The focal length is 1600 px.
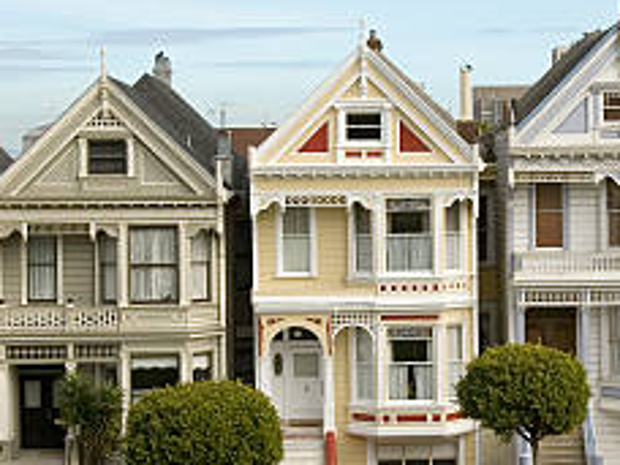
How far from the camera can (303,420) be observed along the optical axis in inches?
1558

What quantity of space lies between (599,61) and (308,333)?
9.86 meters

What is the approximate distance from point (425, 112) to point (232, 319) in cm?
760

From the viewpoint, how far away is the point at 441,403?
38.5 metres

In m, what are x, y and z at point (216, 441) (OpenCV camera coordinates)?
(-1.96, 4.40, 33.66)

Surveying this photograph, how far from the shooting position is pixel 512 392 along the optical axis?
34407mm

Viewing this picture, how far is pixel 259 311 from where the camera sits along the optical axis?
39.1 m

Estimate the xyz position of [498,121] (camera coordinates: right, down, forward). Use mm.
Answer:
(5417, -3194, 45554)

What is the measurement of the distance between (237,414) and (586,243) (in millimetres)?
10707

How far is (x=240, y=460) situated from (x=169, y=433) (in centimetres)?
161

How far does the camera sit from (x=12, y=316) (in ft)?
128

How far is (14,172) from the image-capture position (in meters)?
39.0

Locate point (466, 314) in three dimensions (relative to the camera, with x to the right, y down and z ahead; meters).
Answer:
(3.86, 2.02, 39.33)

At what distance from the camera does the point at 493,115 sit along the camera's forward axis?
51.7m

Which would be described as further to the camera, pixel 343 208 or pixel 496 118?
pixel 496 118

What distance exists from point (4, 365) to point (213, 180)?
6.78 metres

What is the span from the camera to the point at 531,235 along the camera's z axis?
1558 inches

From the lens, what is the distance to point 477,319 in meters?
39.8

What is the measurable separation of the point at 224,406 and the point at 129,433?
7.31 feet

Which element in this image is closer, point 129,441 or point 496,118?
point 129,441
